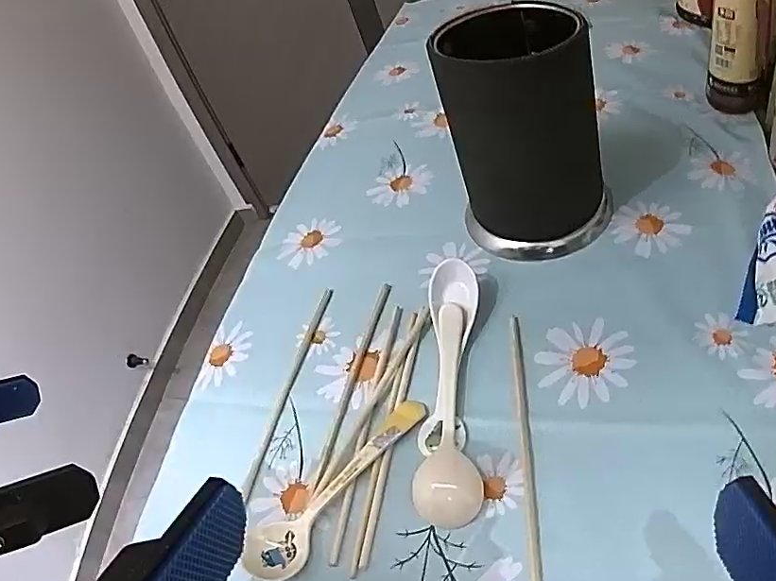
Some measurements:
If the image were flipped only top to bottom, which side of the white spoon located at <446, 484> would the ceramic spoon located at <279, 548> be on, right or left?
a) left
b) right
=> a
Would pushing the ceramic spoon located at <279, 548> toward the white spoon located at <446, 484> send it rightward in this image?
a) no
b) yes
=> b
